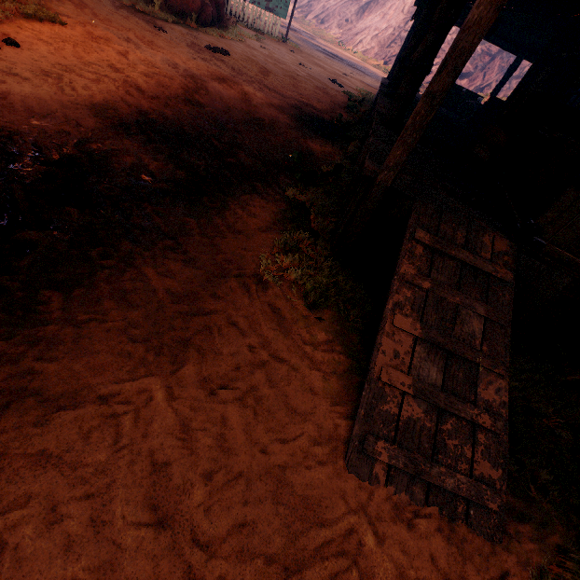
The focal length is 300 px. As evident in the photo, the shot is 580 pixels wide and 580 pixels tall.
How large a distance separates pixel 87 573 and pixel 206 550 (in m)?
0.47

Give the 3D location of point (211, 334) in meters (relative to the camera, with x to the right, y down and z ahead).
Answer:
(-0.58, 0.33, 2.20)

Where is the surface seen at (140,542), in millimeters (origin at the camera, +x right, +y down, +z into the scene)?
(-656, 1106, 1303)

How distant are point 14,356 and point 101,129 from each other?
325 centimetres

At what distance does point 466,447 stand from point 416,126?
239cm

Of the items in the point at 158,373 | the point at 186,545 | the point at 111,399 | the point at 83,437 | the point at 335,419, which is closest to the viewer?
the point at 186,545

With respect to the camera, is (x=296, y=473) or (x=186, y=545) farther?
(x=296, y=473)

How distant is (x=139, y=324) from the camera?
203 centimetres

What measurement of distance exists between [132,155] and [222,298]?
2.36 m

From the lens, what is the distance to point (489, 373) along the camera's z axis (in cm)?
231

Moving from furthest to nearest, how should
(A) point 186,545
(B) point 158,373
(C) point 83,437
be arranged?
(B) point 158,373, (C) point 83,437, (A) point 186,545

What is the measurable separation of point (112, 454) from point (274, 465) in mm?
860

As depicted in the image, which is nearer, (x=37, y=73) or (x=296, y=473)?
(x=296, y=473)

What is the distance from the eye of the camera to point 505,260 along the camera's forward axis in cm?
278

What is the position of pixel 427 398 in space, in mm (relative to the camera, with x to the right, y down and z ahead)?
(960, 761, 2097)

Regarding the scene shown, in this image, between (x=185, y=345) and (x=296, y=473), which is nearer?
(x=296, y=473)

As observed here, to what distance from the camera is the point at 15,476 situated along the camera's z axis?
52.3 inches

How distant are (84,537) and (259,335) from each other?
1.43 m

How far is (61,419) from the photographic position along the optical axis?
1.51m

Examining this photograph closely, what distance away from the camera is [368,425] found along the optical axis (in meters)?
1.96

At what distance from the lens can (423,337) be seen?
2.29 meters

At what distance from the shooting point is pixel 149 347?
1.95m

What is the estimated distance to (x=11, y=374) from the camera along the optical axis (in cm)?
158
